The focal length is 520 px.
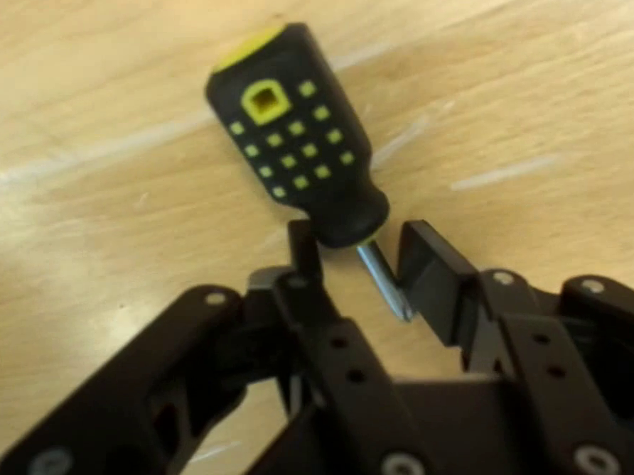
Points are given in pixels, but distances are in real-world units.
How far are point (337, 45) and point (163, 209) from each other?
81 millimetres

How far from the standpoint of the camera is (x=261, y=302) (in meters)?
0.122

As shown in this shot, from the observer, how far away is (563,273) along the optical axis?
0.187 metres

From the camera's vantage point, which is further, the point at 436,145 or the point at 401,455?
the point at 436,145

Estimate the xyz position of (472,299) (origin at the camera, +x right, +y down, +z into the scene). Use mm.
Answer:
(37, 15, 127)

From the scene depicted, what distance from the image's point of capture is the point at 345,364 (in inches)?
3.55

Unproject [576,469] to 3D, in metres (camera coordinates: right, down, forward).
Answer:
(0.034, 0.031, 0.070)

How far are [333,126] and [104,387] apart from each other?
0.295 ft

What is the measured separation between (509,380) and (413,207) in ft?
0.326

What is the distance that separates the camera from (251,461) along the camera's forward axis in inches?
3.03

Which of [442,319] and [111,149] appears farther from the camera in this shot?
[111,149]

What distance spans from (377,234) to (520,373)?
0.091 metres

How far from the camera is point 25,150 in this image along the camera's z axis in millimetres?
177

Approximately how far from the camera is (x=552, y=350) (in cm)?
9.5

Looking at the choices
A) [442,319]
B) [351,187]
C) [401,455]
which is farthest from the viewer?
[351,187]

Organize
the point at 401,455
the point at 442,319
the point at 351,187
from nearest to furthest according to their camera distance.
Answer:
the point at 401,455 → the point at 442,319 → the point at 351,187

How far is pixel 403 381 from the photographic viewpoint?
0.312 ft

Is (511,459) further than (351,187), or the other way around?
(351,187)

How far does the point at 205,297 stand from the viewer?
119mm

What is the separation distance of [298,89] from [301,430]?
3.55 inches

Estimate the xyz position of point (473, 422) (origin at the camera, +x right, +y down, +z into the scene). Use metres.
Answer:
(0.025, 0.030, 0.085)

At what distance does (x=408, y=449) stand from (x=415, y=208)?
117mm

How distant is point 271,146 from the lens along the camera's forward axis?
0.147 m
